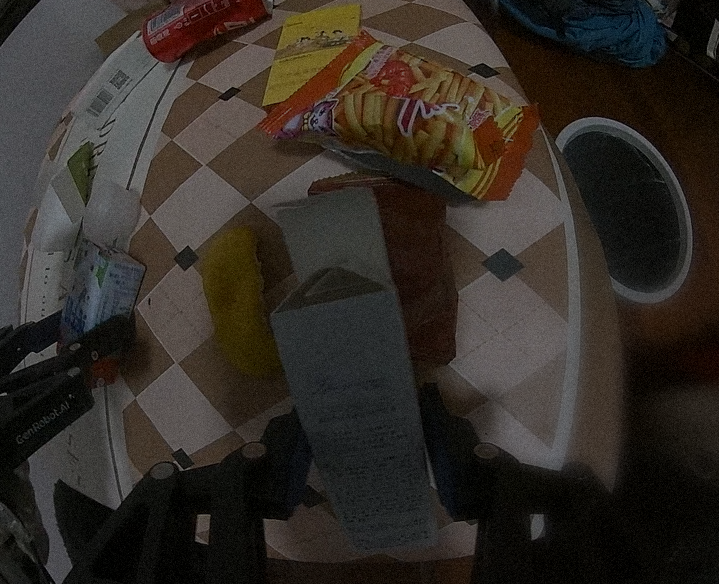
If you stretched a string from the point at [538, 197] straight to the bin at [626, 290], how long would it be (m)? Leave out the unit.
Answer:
0.234
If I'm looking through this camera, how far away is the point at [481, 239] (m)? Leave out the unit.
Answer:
0.144
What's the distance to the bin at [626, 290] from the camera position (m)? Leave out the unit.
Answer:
0.257
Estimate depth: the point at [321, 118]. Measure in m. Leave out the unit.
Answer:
0.139
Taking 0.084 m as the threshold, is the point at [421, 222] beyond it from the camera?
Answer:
Yes
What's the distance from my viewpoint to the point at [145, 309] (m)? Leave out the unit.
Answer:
0.177
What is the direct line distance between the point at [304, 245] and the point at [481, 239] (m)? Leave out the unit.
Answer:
0.084
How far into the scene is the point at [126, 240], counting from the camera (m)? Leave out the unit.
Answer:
0.190
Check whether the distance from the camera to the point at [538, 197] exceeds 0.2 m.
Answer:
No
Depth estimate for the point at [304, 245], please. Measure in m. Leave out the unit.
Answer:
0.117
